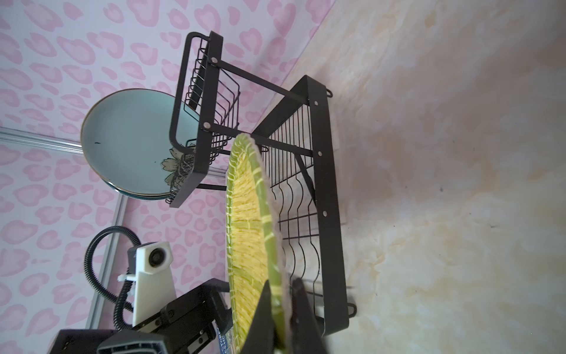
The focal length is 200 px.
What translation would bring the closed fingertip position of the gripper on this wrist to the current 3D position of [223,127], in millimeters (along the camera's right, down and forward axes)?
(-73, -110, 157)

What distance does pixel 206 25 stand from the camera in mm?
492

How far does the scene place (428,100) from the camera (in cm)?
25.3

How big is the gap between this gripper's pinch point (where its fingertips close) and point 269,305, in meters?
0.02

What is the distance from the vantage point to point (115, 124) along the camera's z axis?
1.129 feet

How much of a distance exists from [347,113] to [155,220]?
836mm

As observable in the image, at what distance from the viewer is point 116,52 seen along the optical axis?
0.53 meters

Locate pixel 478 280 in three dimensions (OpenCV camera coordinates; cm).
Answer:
(19.3, 9.4, 19.4)

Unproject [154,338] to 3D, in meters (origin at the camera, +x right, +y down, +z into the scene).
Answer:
(-0.103, 0.122, 0.161)

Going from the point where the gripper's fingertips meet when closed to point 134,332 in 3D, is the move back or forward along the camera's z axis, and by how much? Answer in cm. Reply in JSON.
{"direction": "forward", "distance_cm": 8.3}

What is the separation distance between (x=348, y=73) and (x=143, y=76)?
1.917 ft

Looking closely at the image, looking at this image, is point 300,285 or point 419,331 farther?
point 419,331

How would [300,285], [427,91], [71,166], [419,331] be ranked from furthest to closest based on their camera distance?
[71,166] → [427,91] → [419,331] → [300,285]

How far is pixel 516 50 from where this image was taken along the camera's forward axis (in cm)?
19.5

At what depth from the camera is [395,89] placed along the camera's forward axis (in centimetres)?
29.2

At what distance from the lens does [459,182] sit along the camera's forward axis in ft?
0.71

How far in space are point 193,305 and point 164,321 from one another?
0.03 metres

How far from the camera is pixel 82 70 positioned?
0.56 metres

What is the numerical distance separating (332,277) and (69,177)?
3.200 ft

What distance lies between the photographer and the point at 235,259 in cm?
16.6

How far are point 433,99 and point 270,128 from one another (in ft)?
1.24

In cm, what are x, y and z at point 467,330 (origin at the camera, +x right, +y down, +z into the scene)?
(18.4, 14.1, 19.5)

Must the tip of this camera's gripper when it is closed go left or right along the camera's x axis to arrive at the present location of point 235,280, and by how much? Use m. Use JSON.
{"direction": "left", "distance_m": 0.037}

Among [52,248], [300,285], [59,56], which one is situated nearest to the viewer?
[300,285]

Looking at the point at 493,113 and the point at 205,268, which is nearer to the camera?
the point at 493,113

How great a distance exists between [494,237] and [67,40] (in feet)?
2.88
